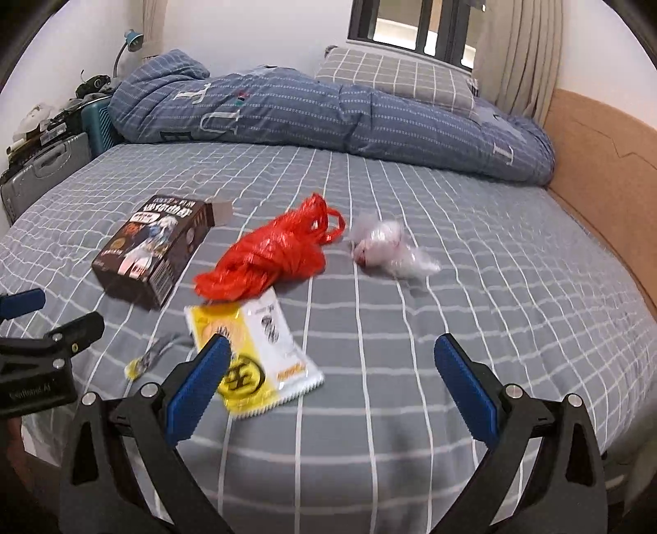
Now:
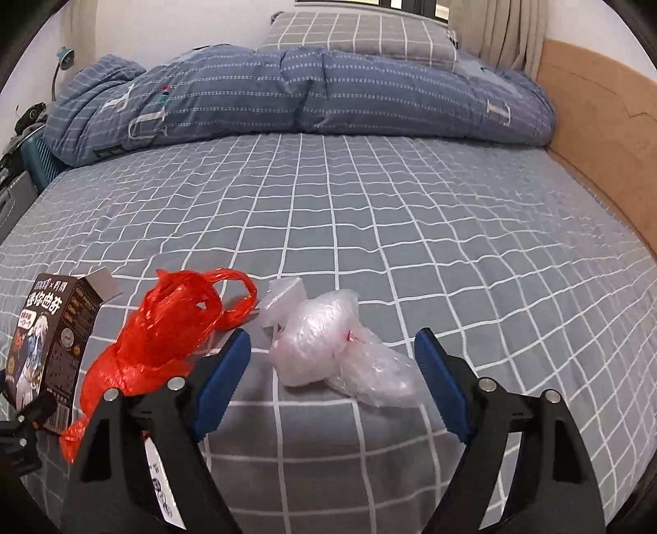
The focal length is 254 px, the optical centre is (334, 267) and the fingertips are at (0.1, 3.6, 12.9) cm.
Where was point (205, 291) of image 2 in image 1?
[323, 214]
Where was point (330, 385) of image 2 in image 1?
[386, 270]
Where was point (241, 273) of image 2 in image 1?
[338, 213]
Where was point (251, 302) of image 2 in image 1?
[339, 230]
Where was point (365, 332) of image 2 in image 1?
[407, 241]
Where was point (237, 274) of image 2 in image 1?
[336, 212]
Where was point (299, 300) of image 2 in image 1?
[374, 221]
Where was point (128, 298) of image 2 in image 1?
[241, 225]
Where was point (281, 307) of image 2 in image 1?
[362, 226]
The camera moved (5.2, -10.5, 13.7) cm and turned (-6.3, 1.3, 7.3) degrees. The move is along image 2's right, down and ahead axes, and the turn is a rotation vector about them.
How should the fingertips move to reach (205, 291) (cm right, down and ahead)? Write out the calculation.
Match in image 1: (323, 214)
Lens distortion: small
Without the rotation = (323, 214) rotated by (6.3, -1.3, -7.3) degrees = (308, 186)
Shift in y = 186 - 291 = -105 px
Pixels from centre = 186 - 267 = -81 px
Depth = (focal length × move down - pixels from centre × move ahead) / shift = (254 × (-10.5) - (-81) × 13.7) / (-105) = (-2667 - (-1109.7)) / (-105) = -1557.3 / (-105) = 14.8 cm
Right of the camera ≈ -8.3 cm
Down from the camera ≈ 1.5 cm
Offset = (right, down, depth) - fingertips = (-8.3, 1.5, 14.8) - (0.1, 3.6, 12.9) = (-8.4, -2.1, 1.9) cm
Is that point where the fingertips would close? no
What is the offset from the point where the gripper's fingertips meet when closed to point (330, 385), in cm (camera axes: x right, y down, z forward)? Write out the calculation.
Match in image 1: (386, 270)
Lens distortion: small
Without the rotation = (386, 270) rotated by (6.3, -1.3, -7.3) degrees = (379, 236)
Shift in y = 236 - 385 = -149 px
Pixels from centre = 236 - 267 = -31 px
Depth = (focal length × move down - pixels from centre × move ahead) / shift = (254 × (-10.5) - (-31) × 13.7) / (-149) = (-2667 - (-424.7)) / (-149) = -2242.3 / (-149) = 15.0 cm
Right of the camera ≈ -0.3 cm
Down from the camera ≈ 7.6 cm
Offset = (right, down, depth) - fingertips = (-0.3, 7.6, 15.0) - (0.1, 3.6, 12.9) = (-0.4, 4.0, 2.1) cm
Is that point where the fingertips would close? no
